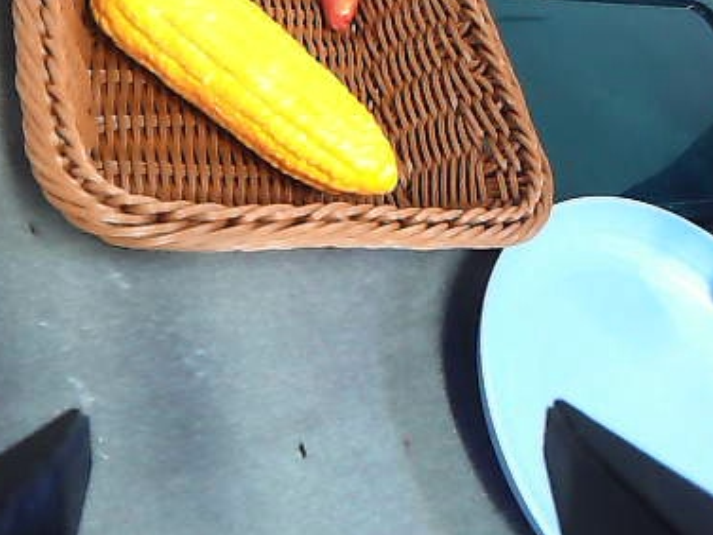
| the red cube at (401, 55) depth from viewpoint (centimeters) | Not in this picture |
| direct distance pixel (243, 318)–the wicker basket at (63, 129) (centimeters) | 10.6 |
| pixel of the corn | (243, 63) |
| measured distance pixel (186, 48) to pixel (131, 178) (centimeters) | 5.3 |
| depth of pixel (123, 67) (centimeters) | 34.2 |
